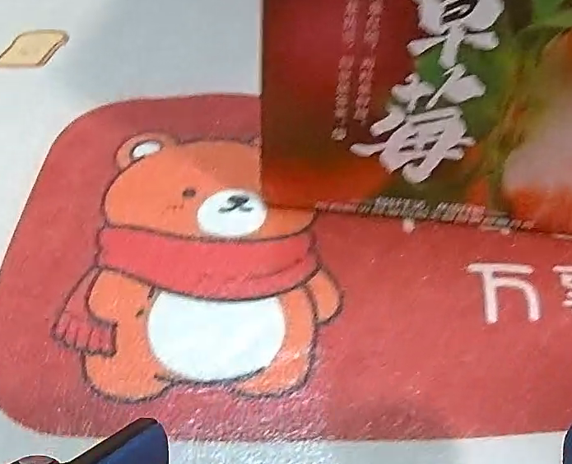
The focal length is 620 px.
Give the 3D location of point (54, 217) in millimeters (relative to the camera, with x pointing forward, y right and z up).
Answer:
(241, -95, 7)

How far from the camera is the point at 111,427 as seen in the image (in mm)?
178

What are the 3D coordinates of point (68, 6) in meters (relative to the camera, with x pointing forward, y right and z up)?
(0.384, -0.151, 0.154)

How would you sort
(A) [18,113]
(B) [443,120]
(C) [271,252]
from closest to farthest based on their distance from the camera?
(B) [443,120]
(C) [271,252]
(A) [18,113]

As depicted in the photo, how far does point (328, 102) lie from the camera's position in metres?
0.206

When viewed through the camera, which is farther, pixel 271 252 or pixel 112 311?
pixel 271 252

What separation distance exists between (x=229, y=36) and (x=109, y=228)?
16.2 centimetres

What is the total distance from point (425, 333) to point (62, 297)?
5.12 inches

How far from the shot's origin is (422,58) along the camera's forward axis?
189 mm

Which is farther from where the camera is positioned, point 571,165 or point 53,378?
point 571,165

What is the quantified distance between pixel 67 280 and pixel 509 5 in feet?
0.585

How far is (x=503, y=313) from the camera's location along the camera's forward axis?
0.211 meters

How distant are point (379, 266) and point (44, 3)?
0.318 m

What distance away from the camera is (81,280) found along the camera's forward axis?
0.219 metres

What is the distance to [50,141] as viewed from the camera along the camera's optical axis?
0.276 meters

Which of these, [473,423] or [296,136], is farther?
[296,136]

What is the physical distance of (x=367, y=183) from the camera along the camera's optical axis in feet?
0.755

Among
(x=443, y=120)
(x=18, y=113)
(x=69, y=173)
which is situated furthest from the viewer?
(x=18, y=113)

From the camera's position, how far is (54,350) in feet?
0.645

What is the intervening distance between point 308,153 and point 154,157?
0.261 ft

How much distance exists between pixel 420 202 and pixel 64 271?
0.453ft

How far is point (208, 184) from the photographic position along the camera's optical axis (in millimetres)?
255

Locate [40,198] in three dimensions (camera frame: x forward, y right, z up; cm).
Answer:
(24.8, -10.5, 1.5)
